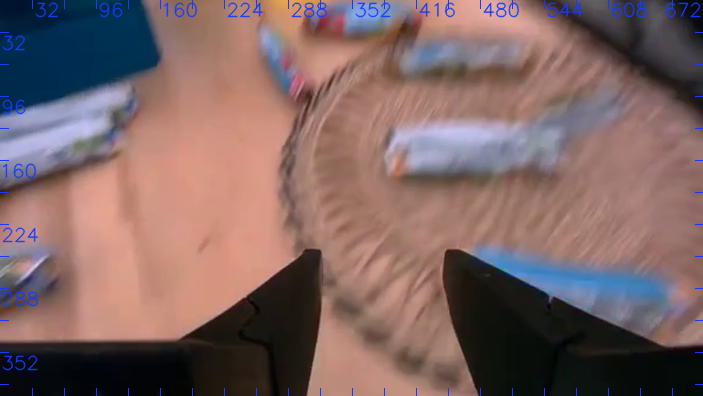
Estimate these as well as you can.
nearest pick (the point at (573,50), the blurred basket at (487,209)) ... The blurred basket at (487,209).
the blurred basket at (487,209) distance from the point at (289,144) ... 0.176 m.
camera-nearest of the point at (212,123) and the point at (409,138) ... The point at (409,138).
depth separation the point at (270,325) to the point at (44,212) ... 0.240 m.
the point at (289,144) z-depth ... 0.340 m.
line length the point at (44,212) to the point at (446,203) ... 0.322 m.
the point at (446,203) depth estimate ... 0.296 m.
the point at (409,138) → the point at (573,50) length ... 0.268 m.
